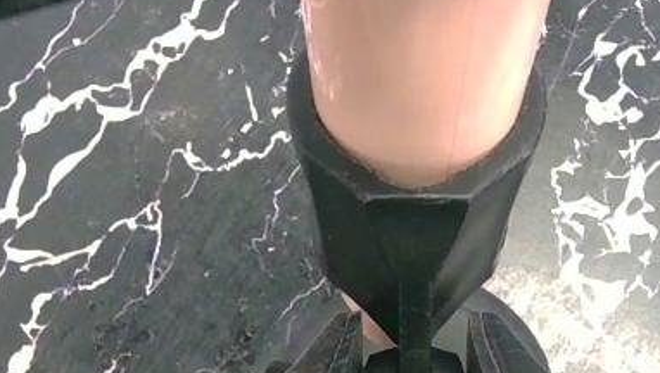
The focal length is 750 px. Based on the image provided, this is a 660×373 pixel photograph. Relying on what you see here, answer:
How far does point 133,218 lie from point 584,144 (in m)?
0.20

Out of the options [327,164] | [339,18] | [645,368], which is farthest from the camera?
[645,368]

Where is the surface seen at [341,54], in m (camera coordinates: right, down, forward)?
(0.002, -0.016, 0.094)

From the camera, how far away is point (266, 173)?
0.34 metres

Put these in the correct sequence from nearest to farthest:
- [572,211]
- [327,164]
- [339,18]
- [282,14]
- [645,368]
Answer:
[339,18] → [327,164] → [645,368] → [572,211] → [282,14]

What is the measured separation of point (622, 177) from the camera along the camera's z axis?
1.031ft

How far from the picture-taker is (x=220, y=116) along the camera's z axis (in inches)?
13.76

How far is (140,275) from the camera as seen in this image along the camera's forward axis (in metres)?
0.34

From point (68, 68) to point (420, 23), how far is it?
31.2 centimetres

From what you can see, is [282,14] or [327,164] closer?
[327,164]

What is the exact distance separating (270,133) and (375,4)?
0.26m

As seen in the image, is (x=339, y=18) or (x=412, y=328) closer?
(x=339, y=18)

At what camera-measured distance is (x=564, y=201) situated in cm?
31.6

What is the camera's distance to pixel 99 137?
1.167 feet

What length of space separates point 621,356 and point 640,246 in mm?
48

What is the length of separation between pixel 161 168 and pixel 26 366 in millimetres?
102

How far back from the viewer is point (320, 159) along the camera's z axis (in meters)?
0.11

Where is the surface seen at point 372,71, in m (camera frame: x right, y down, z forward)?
(0.006, -0.014, 0.093)

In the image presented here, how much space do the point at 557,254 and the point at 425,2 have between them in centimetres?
24.9

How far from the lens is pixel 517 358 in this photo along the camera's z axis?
111mm

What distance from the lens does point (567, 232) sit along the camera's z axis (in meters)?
0.31

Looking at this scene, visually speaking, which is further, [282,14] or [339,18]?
[282,14]

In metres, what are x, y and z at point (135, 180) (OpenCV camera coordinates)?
(-0.085, -0.002, 0.348)
